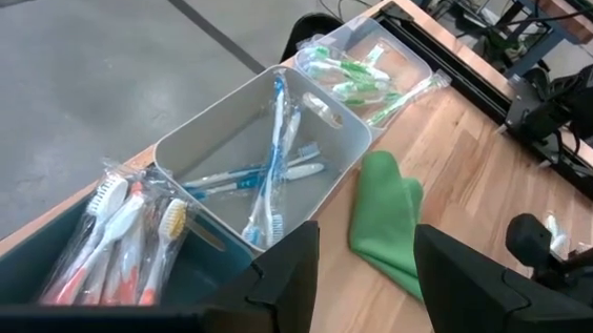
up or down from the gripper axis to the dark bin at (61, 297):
Down.
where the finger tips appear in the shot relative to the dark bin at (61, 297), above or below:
Above.
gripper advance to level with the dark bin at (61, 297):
77 mm.
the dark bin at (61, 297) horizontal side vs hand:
Left.
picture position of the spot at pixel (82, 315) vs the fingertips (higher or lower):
Lower.
